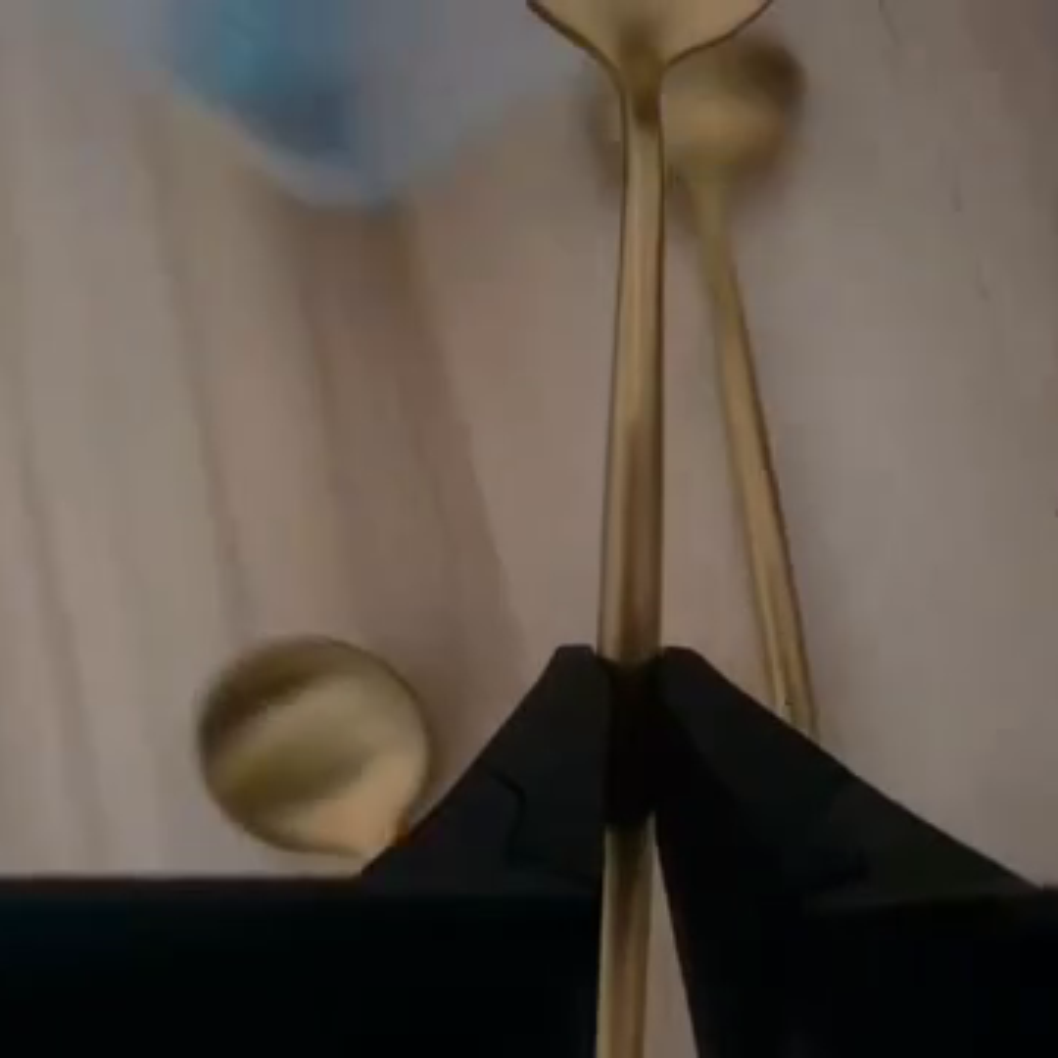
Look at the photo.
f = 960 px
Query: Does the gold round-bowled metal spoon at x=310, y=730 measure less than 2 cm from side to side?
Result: nope
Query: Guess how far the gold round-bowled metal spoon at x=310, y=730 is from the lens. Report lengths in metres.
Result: 0.161 m
